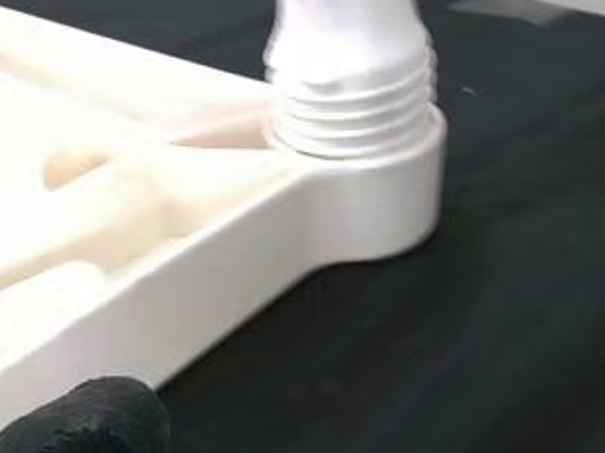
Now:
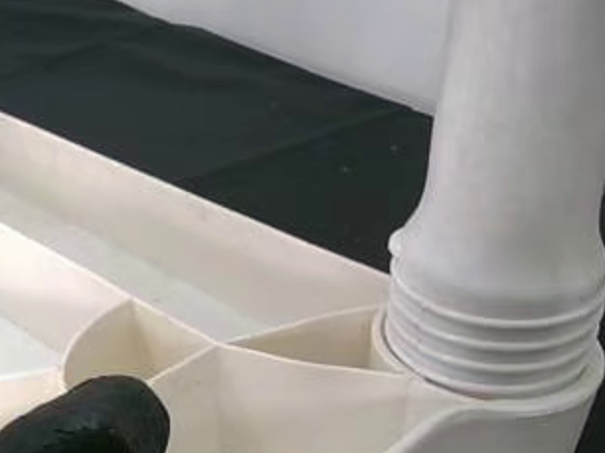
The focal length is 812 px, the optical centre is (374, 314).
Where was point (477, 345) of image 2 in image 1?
[329, 119]
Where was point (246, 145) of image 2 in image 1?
[222, 10]
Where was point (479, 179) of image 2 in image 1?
out of view
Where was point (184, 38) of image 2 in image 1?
out of view
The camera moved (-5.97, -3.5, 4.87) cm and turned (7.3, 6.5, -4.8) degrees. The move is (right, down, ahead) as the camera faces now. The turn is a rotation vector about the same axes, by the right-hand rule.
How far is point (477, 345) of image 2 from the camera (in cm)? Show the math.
Match in image 1: (329, 119)
Lens distortion: small
Corrected for the turn = (329, 119) rotated by (-7.3, -6.5, 4.8) degrees = (250, 217)
Shift in x = 250 - 477 = -227 px
Pixels from centre = 250 - 374 = -124 px
Depth = (focal length * move right - pixels from centre * move ahead) / shift = (812 * (-5.97) - (-124) * 4.87) / (-227) = (-4847.64 - (-603.88)) / (-227) = -4243.76 / (-227) = 18.7 cm
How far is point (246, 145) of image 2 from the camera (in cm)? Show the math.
Match in image 1: (222, 10)
Lens distortion: small
Corrected for the turn = (222, 10) rotated by (-7.3, -6.5, 4.8) degrees = (154, 102)
Shift in x = 154 - 246 = -92 px
Pixels from centre = 154 - 374 = -220 px
Depth = (focal length * move right - pixels from centre * move ahead) / shift = (812 * (-5.97) - (-220) * 4.87) / (-92) = (-4847.64 - (-1071.4)) / (-92) = -3776.24 / (-92) = 41.0 cm
